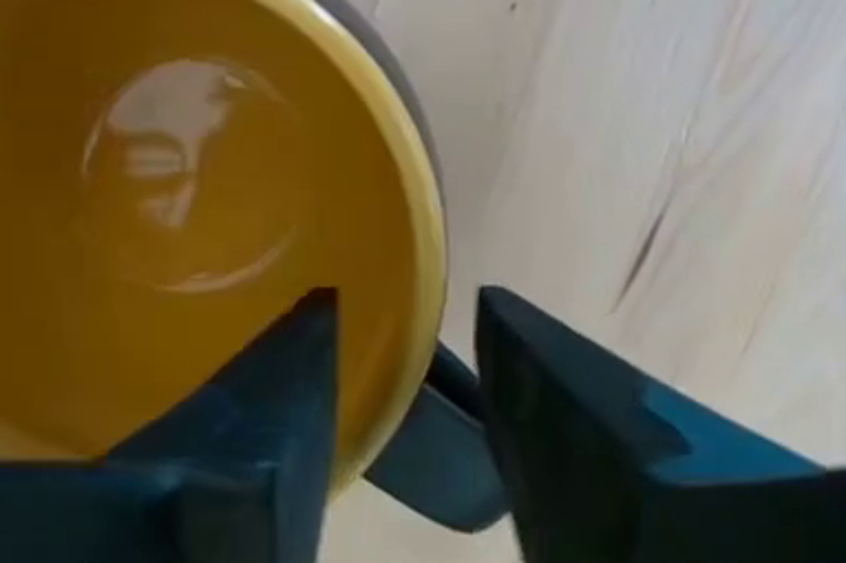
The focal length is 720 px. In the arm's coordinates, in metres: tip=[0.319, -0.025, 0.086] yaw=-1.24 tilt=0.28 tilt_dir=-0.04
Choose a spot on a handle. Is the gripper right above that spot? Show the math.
Handle: pixel (431, 469)
Going straight down, the gripper lands at: (403, 313)
Offset right in the picture ≈ 0.006 m
Offset up in the picture ≈ -0.029 m
Picture right, in the arm's axes = (cos(yaw), sin(yaw)) = (cos(-1.24), sin(-1.24)) = (0.325, -0.946)
Picture up, in the arm's axes = (-sin(yaw), cos(yaw)) = (0.946, 0.325)
Move = offset right × picture right + offset up × picture up = 0.006 × (0.325, -0.946) + (-0.029) × (0.946, 0.325) = (-0.025, -0.015) m
New position = tip + move = (0.319, -0.025) + (-0.025, -0.015) = (0.294, -0.040) m
Distance to move = √((-0.025)² + (-0.015)²) = 0.029 m
Lined up (within 0.02 m)? 0.029 ≥ 0.02, so no
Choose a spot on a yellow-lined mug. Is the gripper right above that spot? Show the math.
Yellow-lined mug: pixel (98, 151)
Going straight down, the gripper lands at: (403, 313)
Offset right in the picture ≈ -0.057 m
Offset up in the picture ≈ 0.024 m
Picture right, in the arm's axes = (cos(yaw), sin(yaw)) = (cos(-1.24), sin(-1.24)) = (0.325, -0.946)
Picture up, in the arm's axes = (-sin(yaw), cos(yaw)) = (0.946, 0.325)
Move = offset right × picture right + offset up × picture up = -0.057 × (0.325, -0.946) + 0.024 × (0.946, 0.325) = (0.004, 0.062) m
New position = tip + move = (0.319, -0.025) + (0.004, 0.062) = (0.323, 0.037) m
Distance to move = √(0.004² + 0.062²) = 0.062 m
Lined up (within 0.02 m)? 0.062 ≥ 0.02, so no
